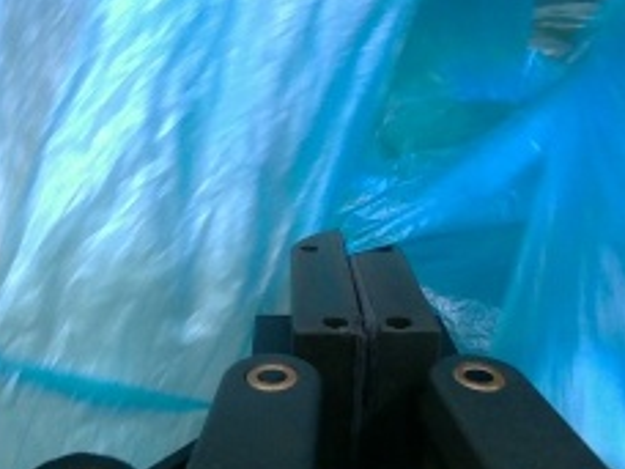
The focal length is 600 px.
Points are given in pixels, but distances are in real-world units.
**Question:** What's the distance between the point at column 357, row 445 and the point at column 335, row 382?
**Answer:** 1.0 cm

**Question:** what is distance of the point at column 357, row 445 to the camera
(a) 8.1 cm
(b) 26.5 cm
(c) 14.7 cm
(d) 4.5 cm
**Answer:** a

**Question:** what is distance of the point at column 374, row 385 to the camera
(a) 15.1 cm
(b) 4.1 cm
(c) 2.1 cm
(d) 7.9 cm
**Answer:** d

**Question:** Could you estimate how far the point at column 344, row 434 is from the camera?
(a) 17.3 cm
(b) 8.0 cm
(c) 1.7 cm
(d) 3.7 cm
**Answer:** b

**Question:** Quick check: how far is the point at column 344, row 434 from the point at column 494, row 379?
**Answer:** 2.2 cm

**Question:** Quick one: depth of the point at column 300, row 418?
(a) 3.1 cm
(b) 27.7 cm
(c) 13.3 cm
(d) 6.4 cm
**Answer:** d

